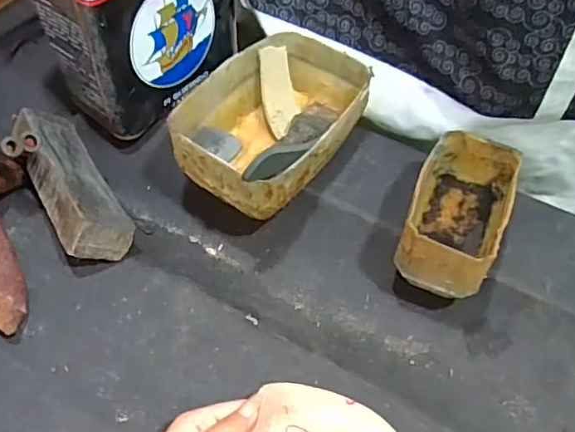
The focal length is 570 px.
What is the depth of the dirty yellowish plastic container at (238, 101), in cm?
52.5
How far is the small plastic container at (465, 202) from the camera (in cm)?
46.8
